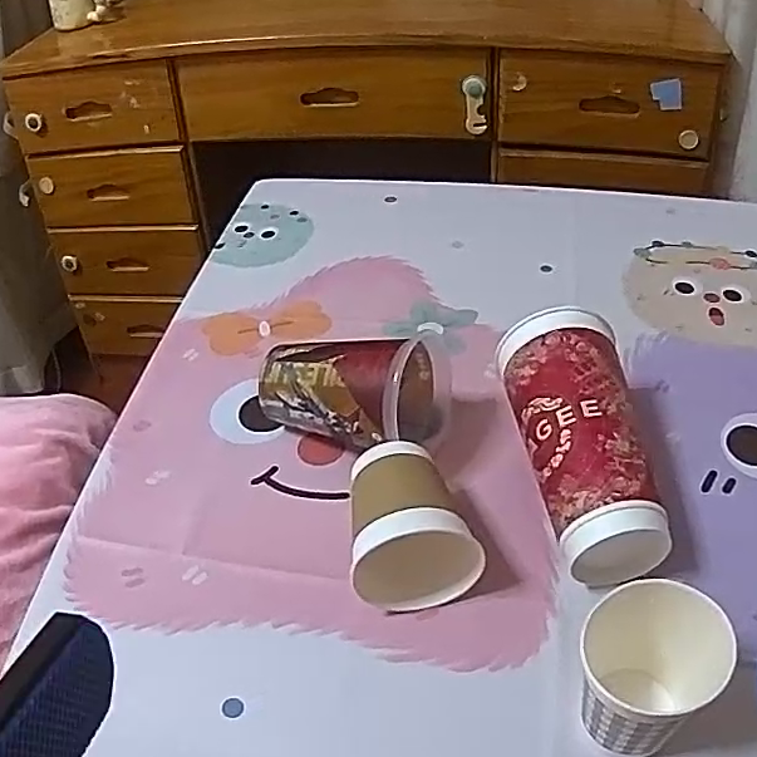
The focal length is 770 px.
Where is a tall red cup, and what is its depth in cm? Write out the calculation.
Pixel: (581, 460)
Opposite edges: (532, 465), (639, 430)
Span in the image = sqrt((639 - 532)**2 + (465 - 430)**2) = 113 px
Actual span ~ 7.3 cm
Distance = focal length * actual span / span in the image = 770 * 7.3 / 113 = 49.7 cm
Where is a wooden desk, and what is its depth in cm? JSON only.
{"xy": [372, 83], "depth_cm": 119.4}
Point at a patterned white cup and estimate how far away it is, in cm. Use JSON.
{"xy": [653, 682], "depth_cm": 38.6}
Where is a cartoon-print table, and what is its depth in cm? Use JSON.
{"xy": [334, 723], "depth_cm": 41.2}
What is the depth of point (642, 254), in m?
0.77
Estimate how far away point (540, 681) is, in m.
0.43
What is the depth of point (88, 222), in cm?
140.2
